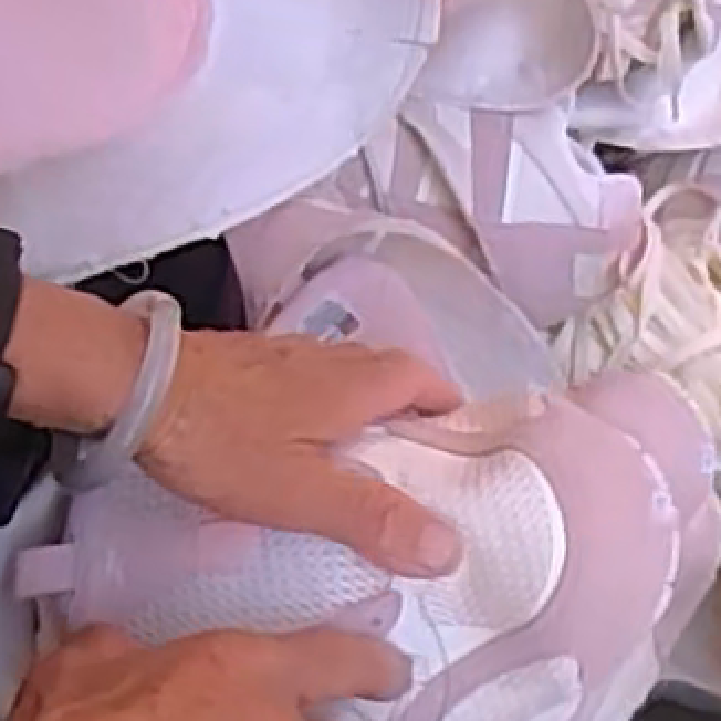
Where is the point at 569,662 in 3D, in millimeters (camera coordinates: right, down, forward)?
(64, 94, 436)

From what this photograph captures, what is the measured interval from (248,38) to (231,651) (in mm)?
208

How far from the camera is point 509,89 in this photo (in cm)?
66.8

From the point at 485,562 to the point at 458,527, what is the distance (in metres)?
0.013

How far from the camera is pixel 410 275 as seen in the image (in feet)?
2.101

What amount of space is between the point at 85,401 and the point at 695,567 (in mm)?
278

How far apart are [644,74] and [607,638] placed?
391mm

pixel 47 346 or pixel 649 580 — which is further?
pixel 649 580

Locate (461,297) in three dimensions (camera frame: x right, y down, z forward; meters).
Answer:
(0.047, -0.030, 0.646)

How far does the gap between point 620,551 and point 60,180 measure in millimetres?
220

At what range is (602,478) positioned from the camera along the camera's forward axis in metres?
0.436

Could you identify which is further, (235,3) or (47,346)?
(235,3)

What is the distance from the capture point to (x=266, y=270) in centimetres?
59.0

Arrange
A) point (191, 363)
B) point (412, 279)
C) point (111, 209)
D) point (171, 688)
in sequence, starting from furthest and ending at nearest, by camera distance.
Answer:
point (412, 279), point (111, 209), point (191, 363), point (171, 688)

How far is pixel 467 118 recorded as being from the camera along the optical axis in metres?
0.682

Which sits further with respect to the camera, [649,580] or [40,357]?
[649,580]

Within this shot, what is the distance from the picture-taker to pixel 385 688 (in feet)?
1.405

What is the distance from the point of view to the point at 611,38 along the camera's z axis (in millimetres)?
715

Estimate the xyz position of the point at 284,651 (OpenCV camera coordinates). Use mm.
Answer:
(-22, 83, 395)

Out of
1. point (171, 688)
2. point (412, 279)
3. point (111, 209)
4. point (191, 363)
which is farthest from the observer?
point (412, 279)

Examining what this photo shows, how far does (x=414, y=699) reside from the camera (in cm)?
45.4

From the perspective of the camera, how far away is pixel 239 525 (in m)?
0.432

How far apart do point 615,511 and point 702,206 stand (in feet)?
1.323
